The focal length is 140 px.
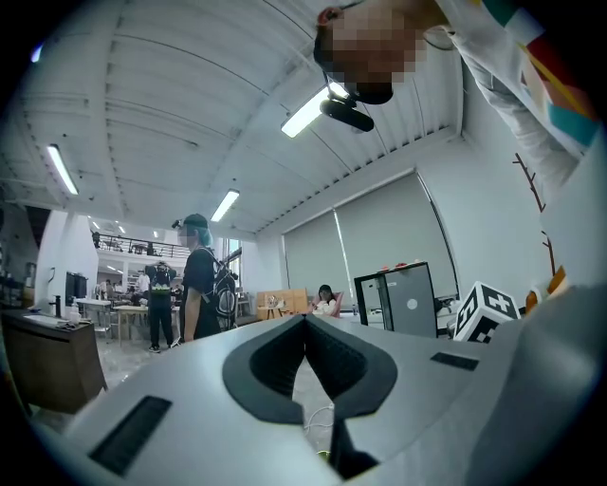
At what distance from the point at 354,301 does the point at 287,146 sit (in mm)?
2990

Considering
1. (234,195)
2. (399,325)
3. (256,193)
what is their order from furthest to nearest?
(256,193)
(234,195)
(399,325)

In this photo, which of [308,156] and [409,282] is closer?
[409,282]

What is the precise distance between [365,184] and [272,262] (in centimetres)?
307.2

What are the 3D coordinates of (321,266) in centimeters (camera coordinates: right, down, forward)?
(43.3, 49.8, 326.5)

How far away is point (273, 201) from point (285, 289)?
225.9 cm

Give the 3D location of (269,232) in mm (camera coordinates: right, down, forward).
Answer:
(-970, -378, 4223)

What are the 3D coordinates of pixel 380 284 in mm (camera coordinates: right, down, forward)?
(754, 381, 1255)

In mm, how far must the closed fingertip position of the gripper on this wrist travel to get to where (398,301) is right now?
1206

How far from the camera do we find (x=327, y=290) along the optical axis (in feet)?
7.771

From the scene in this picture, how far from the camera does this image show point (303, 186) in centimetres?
278.9

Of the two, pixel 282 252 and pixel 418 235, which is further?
pixel 282 252

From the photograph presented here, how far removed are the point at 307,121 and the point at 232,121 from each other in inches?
36.64

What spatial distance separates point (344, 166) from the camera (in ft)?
7.691

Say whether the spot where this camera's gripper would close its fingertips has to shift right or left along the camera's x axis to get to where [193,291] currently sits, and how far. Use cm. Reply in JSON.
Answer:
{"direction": "left", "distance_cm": 66.1}

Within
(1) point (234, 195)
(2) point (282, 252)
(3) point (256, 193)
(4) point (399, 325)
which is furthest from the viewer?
(2) point (282, 252)

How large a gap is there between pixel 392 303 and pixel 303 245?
9.029 ft

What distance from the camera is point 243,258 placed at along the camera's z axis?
5198 millimetres

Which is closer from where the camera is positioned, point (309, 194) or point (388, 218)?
point (388, 218)

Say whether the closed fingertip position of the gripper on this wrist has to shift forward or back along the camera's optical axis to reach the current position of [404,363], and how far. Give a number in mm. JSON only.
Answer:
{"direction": "back", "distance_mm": 65}

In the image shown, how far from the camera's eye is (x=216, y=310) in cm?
84.1

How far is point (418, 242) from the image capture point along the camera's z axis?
2.032m

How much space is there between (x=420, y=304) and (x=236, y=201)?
3.411 meters

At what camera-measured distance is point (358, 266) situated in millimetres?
2735

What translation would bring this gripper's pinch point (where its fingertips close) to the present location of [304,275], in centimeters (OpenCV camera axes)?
(5.9, 72.2, 341.7)

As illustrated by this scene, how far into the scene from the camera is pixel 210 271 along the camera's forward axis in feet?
2.795

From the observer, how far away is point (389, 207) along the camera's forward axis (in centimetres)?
236.7
